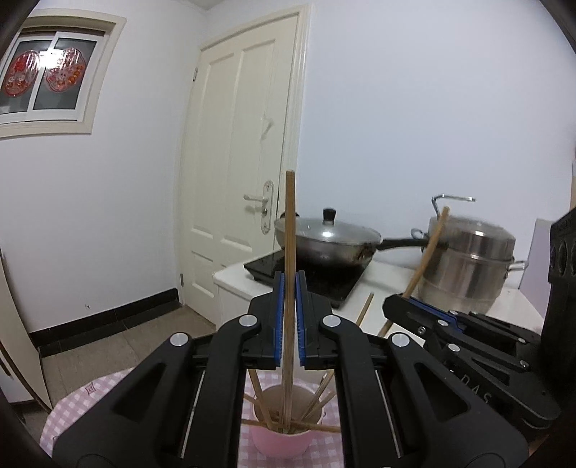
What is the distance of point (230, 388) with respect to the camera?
0.046 m

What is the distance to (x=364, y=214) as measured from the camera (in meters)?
0.824

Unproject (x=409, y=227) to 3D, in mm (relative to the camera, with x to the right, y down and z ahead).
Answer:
(440, 20, 738)

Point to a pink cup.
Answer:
(283, 441)

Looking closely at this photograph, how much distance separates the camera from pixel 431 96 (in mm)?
619

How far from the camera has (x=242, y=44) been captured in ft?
3.377

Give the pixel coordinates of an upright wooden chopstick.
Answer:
[288, 230]

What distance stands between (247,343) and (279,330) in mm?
13

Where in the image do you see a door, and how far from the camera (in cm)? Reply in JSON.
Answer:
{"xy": [244, 179], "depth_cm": 110.3}

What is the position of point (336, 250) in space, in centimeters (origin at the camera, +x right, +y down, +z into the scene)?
(11.1, 6.6, 51.7)

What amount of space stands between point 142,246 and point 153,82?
1.143 meters

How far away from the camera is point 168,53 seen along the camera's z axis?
3.533 ft

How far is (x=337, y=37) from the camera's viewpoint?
75.4cm

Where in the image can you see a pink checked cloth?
(72, 413)

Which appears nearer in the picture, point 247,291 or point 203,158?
point 247,291

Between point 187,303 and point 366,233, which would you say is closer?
point 366,233

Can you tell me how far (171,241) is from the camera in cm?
151.1

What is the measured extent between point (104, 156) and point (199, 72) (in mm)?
870

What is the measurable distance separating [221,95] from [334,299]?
125.5 centimetres

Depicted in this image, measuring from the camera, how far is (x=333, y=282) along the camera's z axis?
1.718ft

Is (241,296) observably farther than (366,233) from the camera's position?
No
